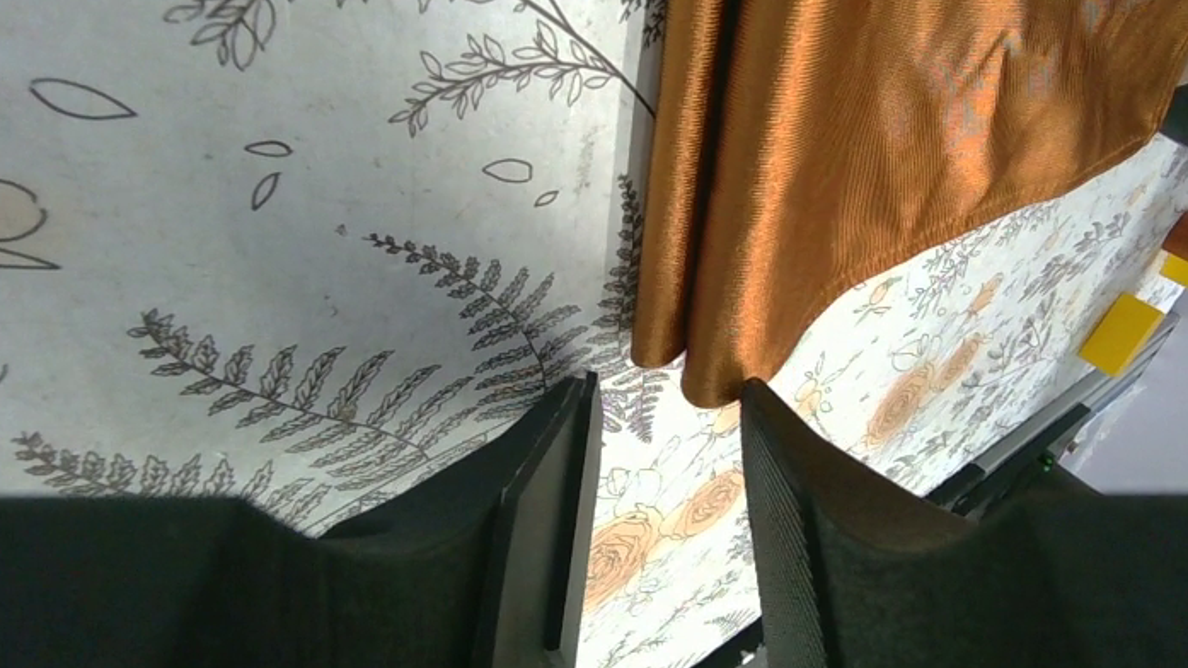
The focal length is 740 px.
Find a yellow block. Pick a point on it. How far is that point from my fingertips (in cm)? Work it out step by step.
Where the fingertips would meet: at (662, 385), depth ~ 14.9 cm
Yellow block: at (1124, 331), depth ~ 46.5 cm
Forward = object depth - fingertip depth = 46.5 - 14.9 = 31.6 cm
Right of the fingertips ~ 29.1 cm
Down from the fingertips ~ 0.6 cm
Straight-line distance = sqrt(forward**2 + right**2 + down**2) = sqrt(31.6**2 + 29.1**2 + 0.6**2) = 43.0 cm
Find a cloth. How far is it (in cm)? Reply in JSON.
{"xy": [933, 29], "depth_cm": 16.1}
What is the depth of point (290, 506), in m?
0.12
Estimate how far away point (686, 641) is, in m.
0.28
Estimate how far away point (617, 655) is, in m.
0.24
